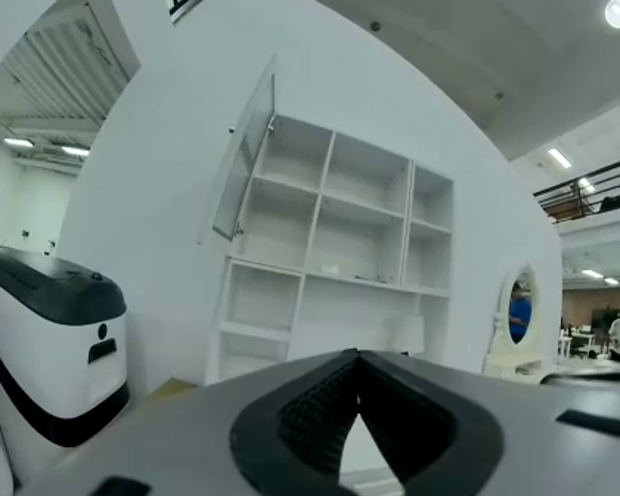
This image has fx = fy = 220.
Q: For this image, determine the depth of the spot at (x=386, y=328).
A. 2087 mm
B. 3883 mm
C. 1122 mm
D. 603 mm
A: C
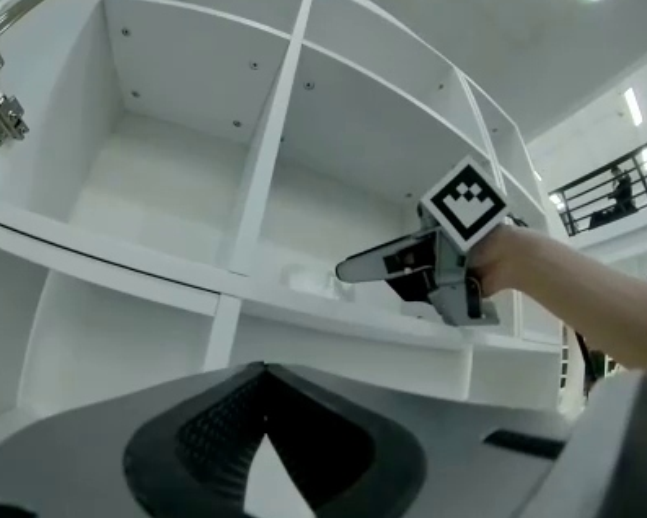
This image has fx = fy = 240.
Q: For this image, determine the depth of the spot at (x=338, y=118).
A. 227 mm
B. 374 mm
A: B
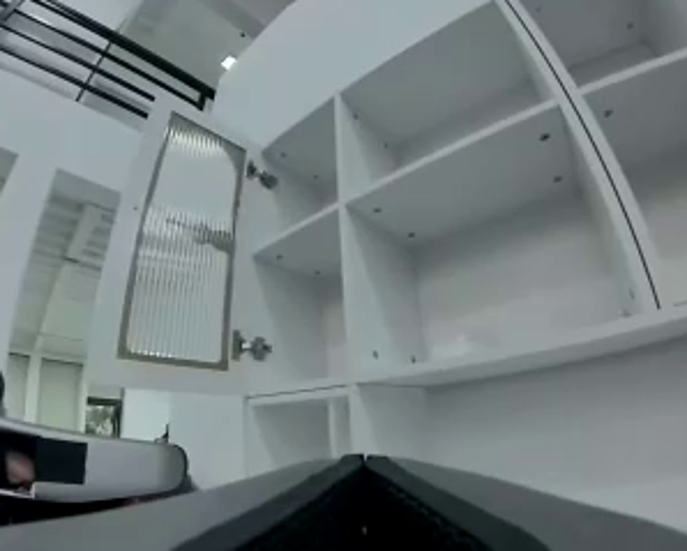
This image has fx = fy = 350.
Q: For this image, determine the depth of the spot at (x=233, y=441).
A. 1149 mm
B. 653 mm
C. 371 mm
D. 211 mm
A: A
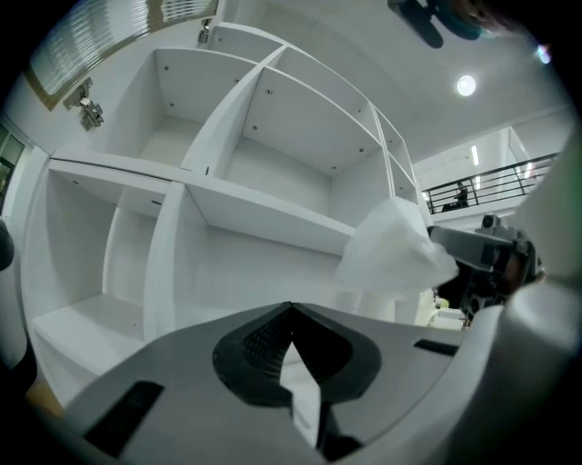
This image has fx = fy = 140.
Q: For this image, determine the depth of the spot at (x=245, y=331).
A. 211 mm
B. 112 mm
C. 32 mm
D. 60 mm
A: D
